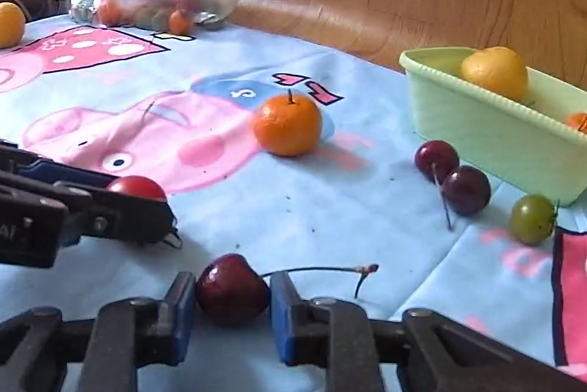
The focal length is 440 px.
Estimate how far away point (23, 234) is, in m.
0.11
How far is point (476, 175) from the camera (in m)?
0.20
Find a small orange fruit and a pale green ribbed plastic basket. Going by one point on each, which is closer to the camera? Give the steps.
Small orange fruit: pixel (288, 123), depth ≈ 25.2 cm
Pale green ribbed plastic basket: pixel (527, 147), depth ≈ 22.1 cm
Comparison: 22.1 < 25.2
Closer to the camera: pale green ribbed plastic basket
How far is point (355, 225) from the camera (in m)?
0.21
